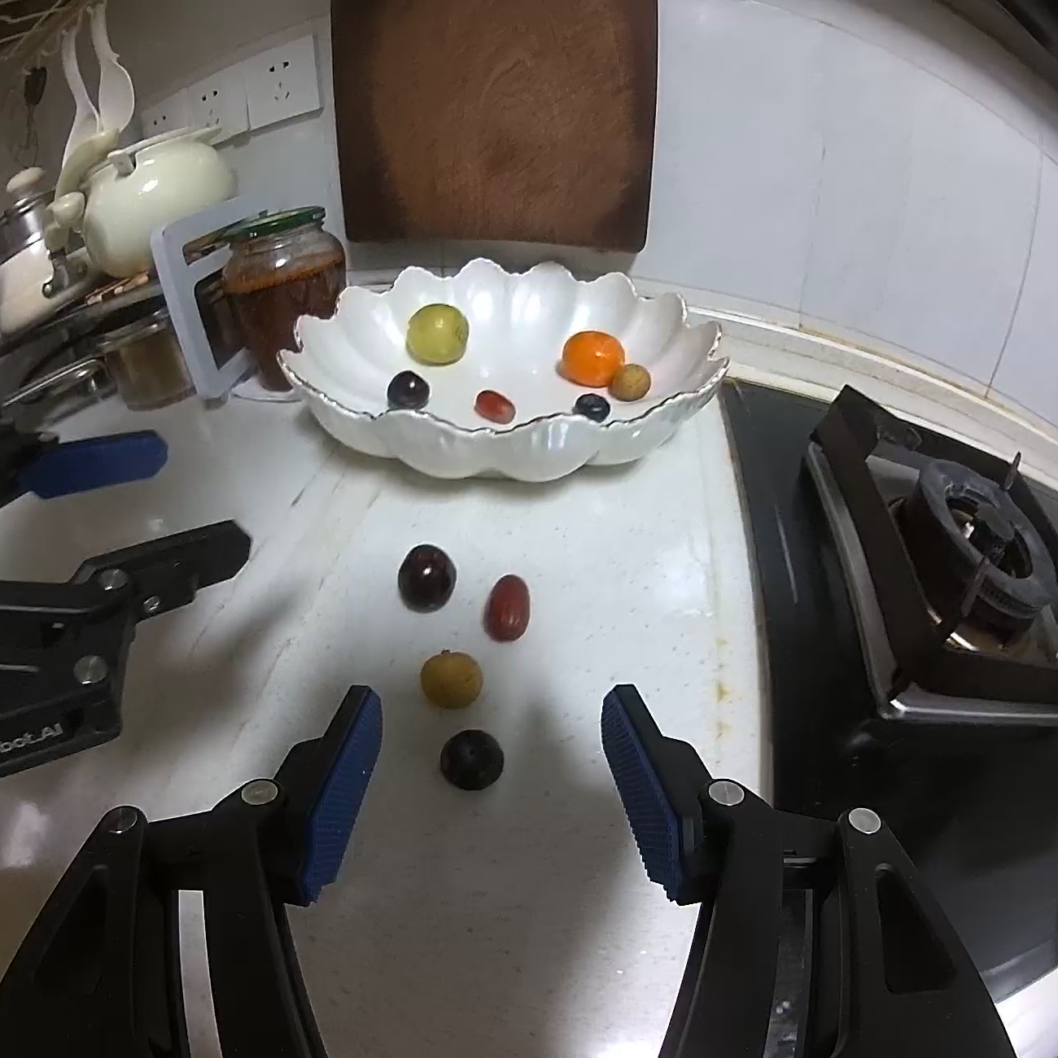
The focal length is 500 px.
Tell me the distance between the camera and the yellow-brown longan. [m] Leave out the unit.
0.179
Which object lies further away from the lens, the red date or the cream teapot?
cream teapot
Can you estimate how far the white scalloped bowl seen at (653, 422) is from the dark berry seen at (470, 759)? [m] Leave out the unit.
0.166
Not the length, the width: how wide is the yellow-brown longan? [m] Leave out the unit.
0.024
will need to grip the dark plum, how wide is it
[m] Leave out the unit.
0.025
